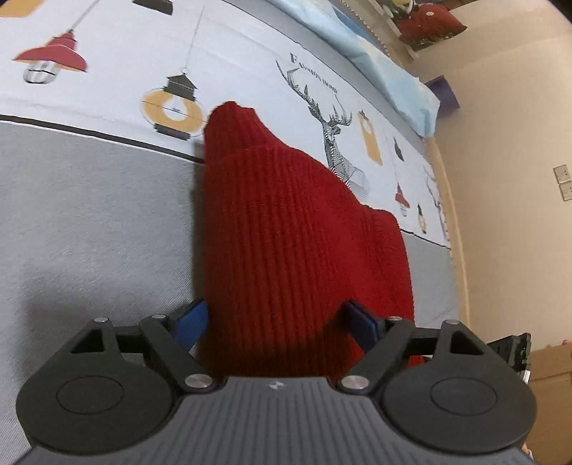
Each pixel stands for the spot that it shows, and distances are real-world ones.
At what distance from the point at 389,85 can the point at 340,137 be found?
49.0 centimetres

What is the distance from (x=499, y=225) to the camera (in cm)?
94.4

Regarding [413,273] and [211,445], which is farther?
[413,273]

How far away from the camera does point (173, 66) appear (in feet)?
0.70

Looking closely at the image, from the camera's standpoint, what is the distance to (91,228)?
14.4 centimetres

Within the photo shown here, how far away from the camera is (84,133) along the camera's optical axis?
0.481 feet

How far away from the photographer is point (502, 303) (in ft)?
2.89

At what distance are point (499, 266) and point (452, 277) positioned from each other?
1.540ft

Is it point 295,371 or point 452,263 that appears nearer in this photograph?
point 295,371

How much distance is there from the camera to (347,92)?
487 mm

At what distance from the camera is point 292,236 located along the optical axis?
14.6cm

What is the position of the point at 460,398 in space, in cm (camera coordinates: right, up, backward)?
(4.5, -3.9, -4.5)

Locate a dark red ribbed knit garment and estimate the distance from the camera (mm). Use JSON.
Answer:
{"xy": [286, 221], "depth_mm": 148}

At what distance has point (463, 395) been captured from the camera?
0.150ft

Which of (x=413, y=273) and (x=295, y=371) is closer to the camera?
(x=295, y=371)

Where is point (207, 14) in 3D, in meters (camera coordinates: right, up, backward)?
(-0.098, 0.311, -0.262)

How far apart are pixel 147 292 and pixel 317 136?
0.982 feet

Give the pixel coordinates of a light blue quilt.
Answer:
[375, 53]

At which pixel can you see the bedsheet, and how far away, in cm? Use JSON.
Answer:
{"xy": [89, 214], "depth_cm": 14.4}

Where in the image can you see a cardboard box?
(550, 361)

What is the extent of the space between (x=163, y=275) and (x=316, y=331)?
0.365ft
